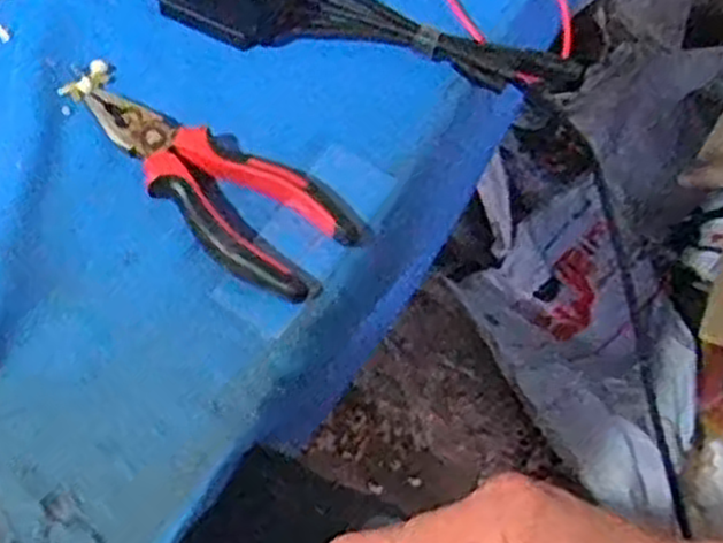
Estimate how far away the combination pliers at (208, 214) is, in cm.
46.4
